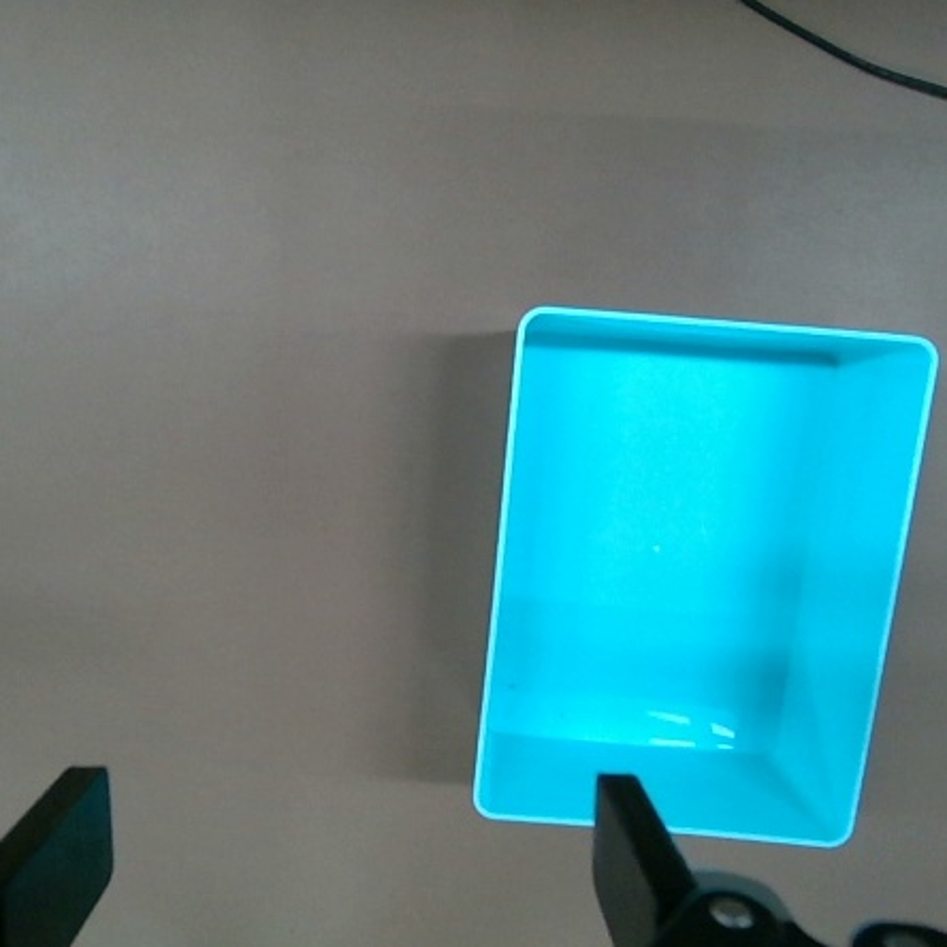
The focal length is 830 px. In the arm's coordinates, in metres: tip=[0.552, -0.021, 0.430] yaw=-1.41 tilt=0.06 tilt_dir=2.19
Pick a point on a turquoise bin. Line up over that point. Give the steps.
Turquoise bin: pixel (711, 474)
Spot straight below the gripper: (423, 491)
Error right in the image ~ 0.194 m
Error up in the image ~ 0.010 m
Image right, in the arm's axes = (cos(yaw), sin(yaw)) = (cos(-1.41), sin(-1.41)) = (0.160, -0.987)
Image up, in the arm's axes = (-sin(yaw), cos(yaw)) = (0.987, 0.160)
Move = error right * image right + error up * image up = 0.194 * (0.160, -0.987) + 0.010 * (0.987, 0.160) = (0.041, -0.190) m
New position = tip + move = (0.552, -0.021) + (0.041, -0.190) = (0.593, -0.211) m
Distance to move = sqrt(0.041**2 + (-0.190)**2) = 0.194 m
Lined up to begin with (within 0.02 m)? 0.194 >= 0.02, so no
